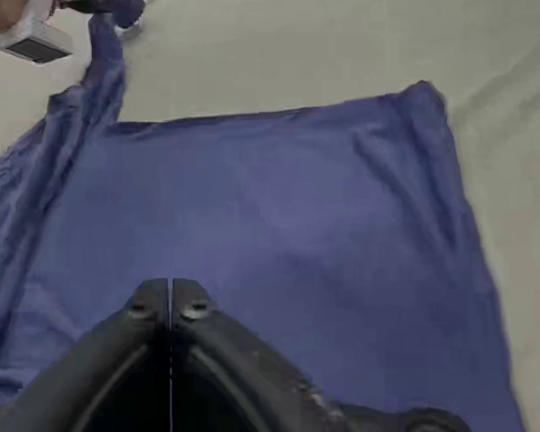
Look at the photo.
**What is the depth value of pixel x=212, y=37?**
About 548 millimeters from the camera.

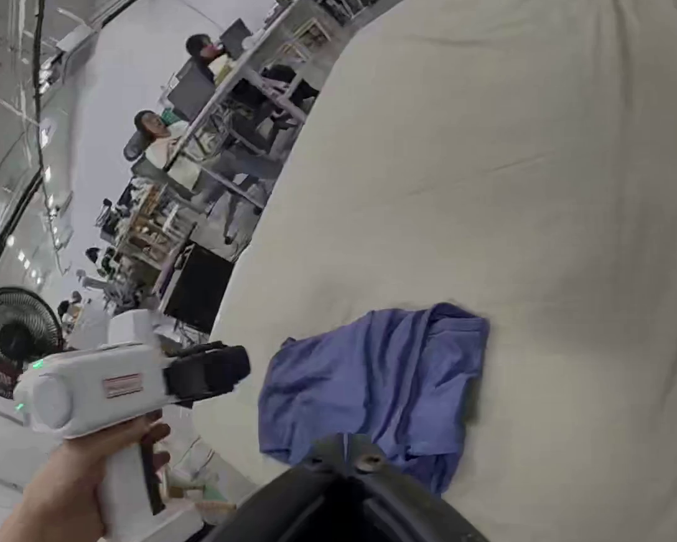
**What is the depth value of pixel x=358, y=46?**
About 1085 millimeters from the camera.

